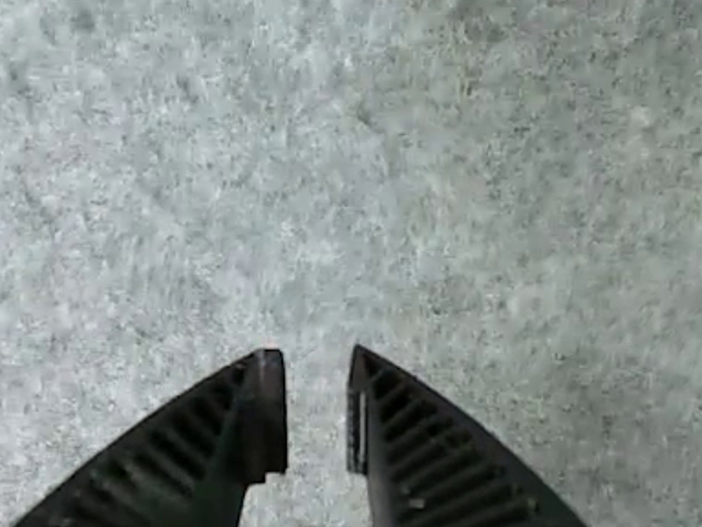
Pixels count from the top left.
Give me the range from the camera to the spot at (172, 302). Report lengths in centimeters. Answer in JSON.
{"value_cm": 23.7}

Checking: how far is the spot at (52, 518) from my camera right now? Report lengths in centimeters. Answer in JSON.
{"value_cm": 9.2}

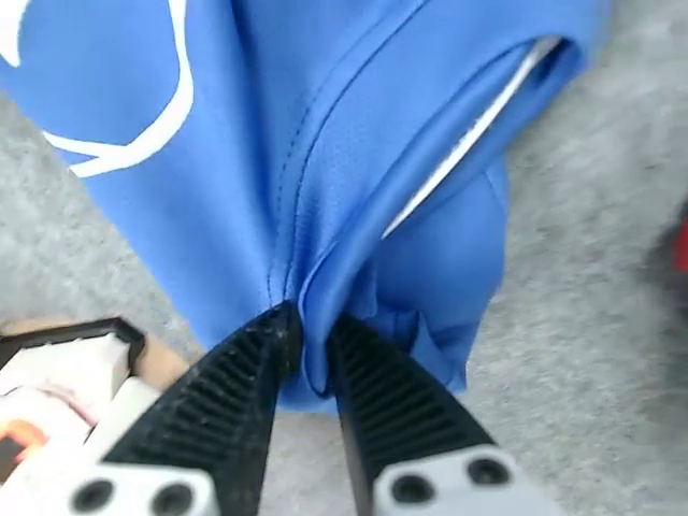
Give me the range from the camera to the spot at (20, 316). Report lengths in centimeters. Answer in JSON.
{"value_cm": 20.2}

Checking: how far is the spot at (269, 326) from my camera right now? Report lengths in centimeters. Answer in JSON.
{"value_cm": 12.1}

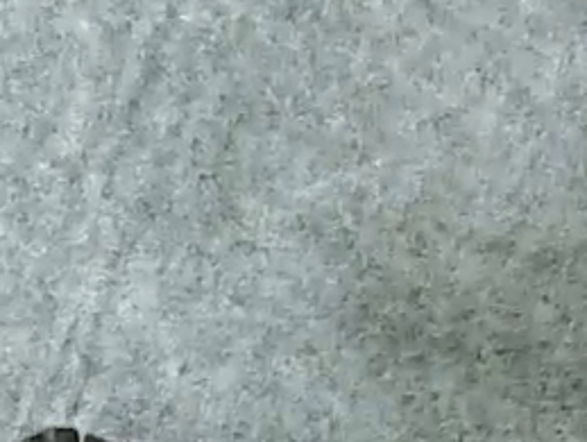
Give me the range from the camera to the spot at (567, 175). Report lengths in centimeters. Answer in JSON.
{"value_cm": 20.3}

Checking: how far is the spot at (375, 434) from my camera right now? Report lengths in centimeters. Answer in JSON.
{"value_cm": 20.0}

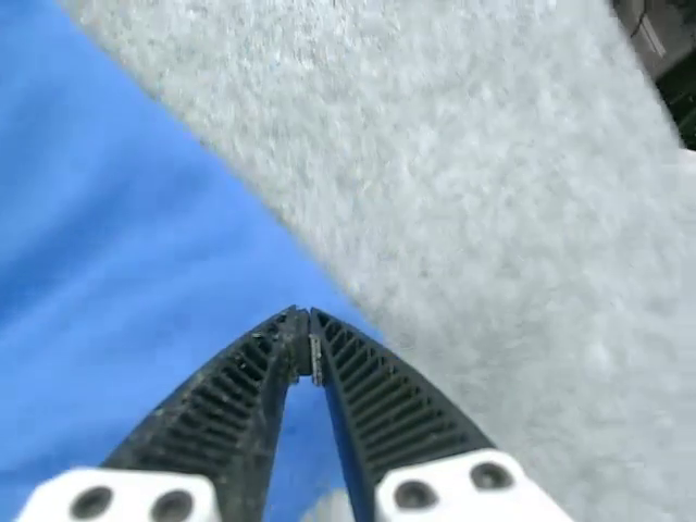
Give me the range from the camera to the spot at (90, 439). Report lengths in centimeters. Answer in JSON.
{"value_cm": 17.9}

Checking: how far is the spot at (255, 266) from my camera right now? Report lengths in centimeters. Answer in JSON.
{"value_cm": 19.2}

